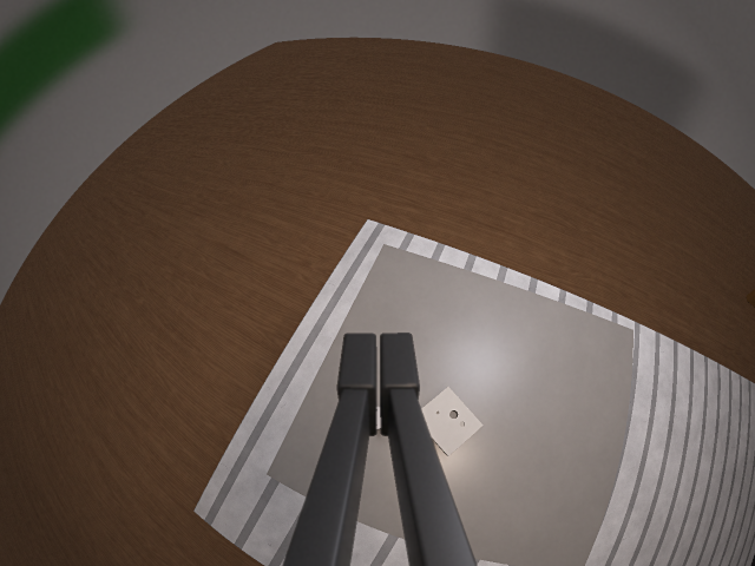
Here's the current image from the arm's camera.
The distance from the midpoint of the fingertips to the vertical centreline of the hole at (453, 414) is 3.2 inches.
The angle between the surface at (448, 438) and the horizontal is 0 deg.
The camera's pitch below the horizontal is 59 deg.
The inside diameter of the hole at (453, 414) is 0.5 inches.
